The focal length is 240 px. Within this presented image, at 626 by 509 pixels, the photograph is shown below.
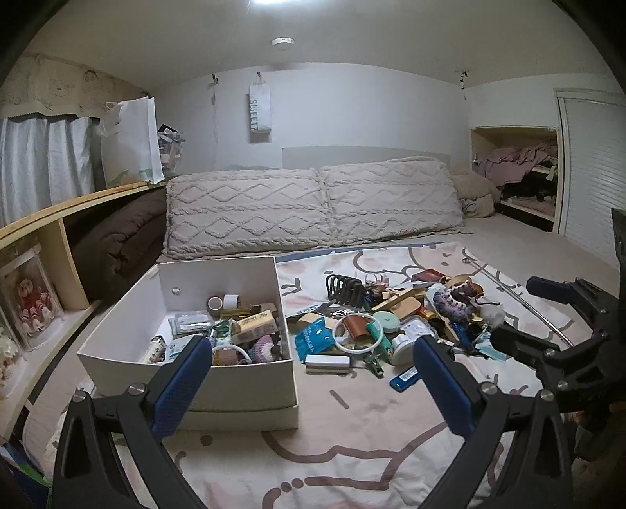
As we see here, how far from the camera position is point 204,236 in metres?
0.787

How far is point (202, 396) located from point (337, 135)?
4.619ft

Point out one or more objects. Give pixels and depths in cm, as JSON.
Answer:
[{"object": "white box", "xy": [219, 378], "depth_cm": 19.4}]

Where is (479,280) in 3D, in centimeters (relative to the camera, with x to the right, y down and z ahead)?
(45.1, 3.2, 52.4)

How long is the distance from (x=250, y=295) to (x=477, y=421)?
47.1 centimetres

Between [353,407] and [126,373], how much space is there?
269mm

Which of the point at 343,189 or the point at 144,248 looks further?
the point at 343,189

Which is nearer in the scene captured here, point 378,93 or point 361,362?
point 361,362

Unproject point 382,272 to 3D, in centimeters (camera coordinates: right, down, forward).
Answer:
(18.9, 1.0, 61.4)

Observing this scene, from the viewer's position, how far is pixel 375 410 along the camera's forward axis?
257 mm

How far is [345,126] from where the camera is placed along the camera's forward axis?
1.227 meters

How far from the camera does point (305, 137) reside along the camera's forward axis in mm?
1230

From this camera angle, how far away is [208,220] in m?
0.801

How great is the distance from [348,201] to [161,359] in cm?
85.7

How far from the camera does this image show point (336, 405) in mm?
273

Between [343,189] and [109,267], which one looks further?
[343,189]

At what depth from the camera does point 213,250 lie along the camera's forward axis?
2.589 ft

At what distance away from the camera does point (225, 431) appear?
0.225m
